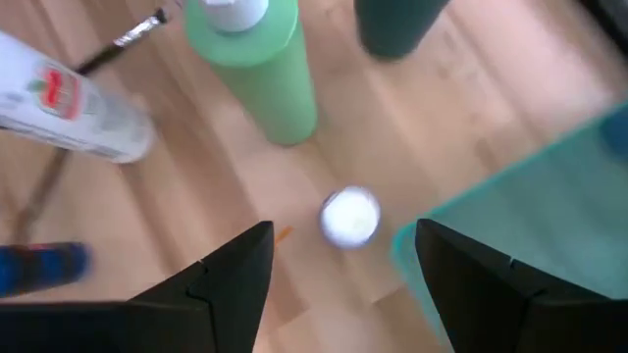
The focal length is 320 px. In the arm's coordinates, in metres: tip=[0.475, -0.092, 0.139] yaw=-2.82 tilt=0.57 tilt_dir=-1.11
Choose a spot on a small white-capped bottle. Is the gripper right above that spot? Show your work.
Small white-capped bottle: pixel (349, 216)
Going straight down, the gripper lands at: (350, 233)
Gap right in the image ≈ 0.001 m
Gap up in the image ≈ 0.008 m
Image right, in the arm's axes = (cos(yaw), sin(yaw)) = (cos(-2.82), sin(-2.82)) = (-0.949, -0.316)
Image up, in the arm's axes = (-sin(yaw), cos(yaw)) = (0.316, -0.949)
Move = gap right × image right + gap up × image up = 0.001 × (-0.949, -0.316) + 0.008 × (0.316, -0.949) = (0.002, -0.008) m
New position = tip + move = (0.475, -0.092) + (0.002, -0.008) = (0.477, -0.100) m
Distance to move = √(0.002² + (-0.008)²) = 0.008 m
Lined up (within 0.02 m)? 0.008 < 0.02, so yes
